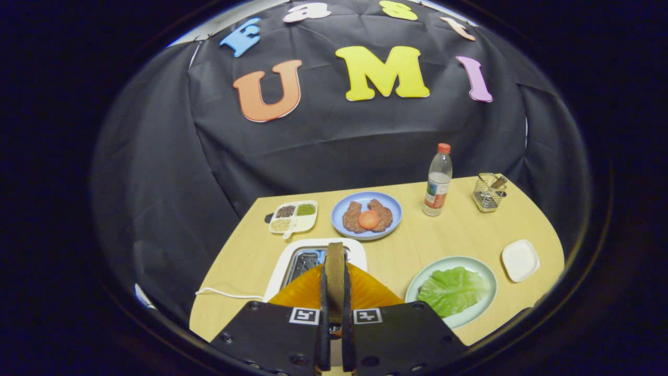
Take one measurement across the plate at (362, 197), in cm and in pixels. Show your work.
True size ≈ 20.8 cm
Edges: (331, 215), (402, 215)
Size in the image = 402 − 331 = 71 px
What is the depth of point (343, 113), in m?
0.619
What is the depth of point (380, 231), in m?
0.422
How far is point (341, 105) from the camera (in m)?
0.602
